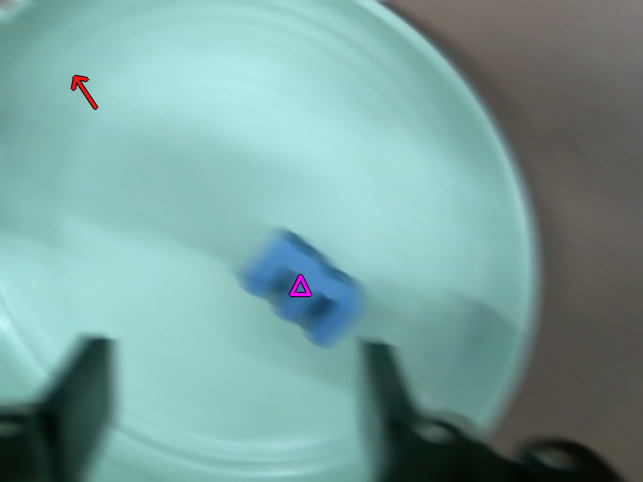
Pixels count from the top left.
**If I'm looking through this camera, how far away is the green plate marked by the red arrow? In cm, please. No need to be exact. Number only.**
21

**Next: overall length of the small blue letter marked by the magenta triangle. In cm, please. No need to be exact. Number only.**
4

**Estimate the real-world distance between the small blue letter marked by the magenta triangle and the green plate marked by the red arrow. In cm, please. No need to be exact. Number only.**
10

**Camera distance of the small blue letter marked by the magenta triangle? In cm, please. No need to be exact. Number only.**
20

